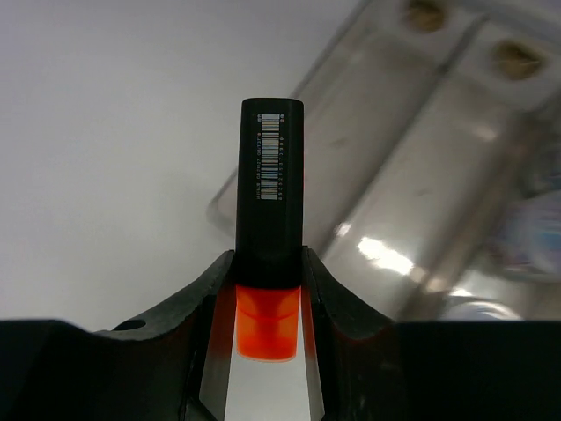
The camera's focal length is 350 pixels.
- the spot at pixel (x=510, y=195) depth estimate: 28 cm
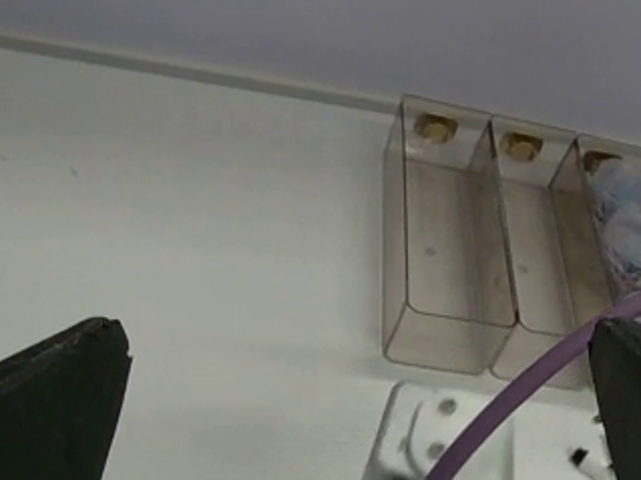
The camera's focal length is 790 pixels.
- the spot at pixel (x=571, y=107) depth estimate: 79 cm
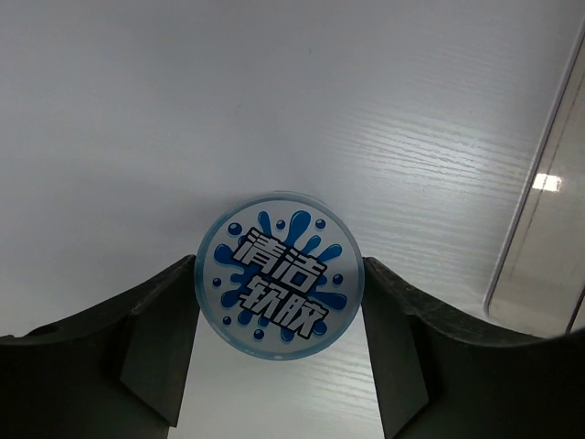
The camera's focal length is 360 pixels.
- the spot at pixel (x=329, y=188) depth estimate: 20 cm
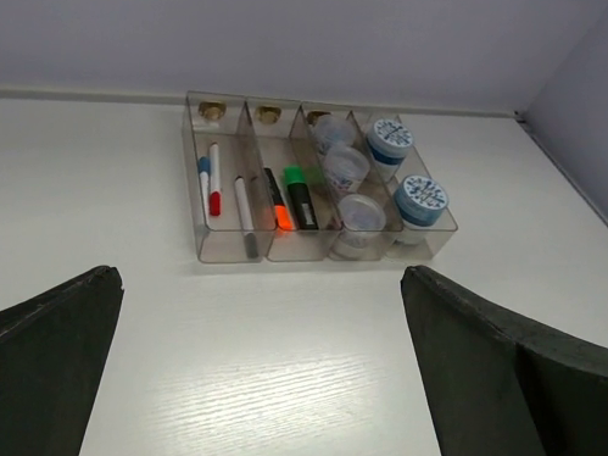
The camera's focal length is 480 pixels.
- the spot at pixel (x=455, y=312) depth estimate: 11 cm
